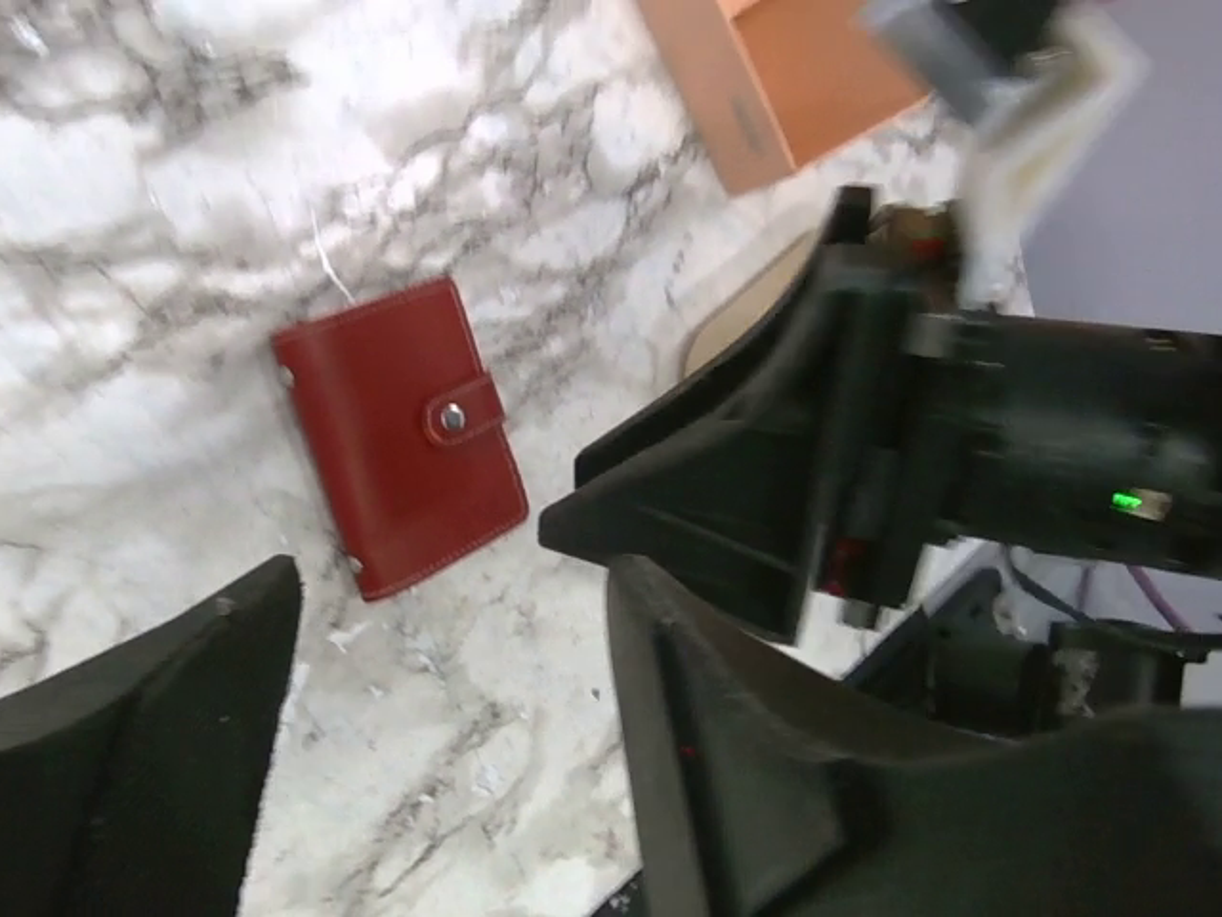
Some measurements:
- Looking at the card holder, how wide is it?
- 77 mm
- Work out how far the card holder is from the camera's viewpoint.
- 305 mm
